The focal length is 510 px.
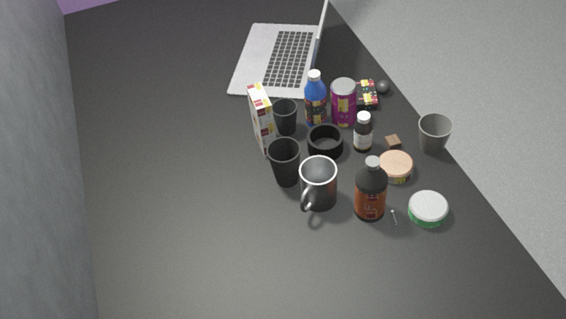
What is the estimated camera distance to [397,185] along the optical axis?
1.200 metres

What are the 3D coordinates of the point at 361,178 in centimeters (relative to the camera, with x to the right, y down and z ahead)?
(16.2, 4.0, 105.4)

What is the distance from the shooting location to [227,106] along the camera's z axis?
143.3cm

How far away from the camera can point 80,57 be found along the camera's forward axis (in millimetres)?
1647

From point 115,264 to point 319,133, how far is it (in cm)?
58.2

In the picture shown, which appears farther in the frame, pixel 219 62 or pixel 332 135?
pixel 219 62

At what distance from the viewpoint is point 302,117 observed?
1.377 metres

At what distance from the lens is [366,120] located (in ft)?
3.927

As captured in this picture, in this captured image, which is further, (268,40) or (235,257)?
(268,40)

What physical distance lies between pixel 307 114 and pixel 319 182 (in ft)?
0.666

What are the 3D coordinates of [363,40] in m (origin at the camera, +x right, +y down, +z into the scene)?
(0.433, -0.640, 2.720)

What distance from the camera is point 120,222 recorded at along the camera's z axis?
120.2cm

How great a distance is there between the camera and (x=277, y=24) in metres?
1.648

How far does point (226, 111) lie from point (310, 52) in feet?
1.079

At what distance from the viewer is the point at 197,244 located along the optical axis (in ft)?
3.750

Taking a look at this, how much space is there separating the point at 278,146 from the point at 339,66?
42.9cm
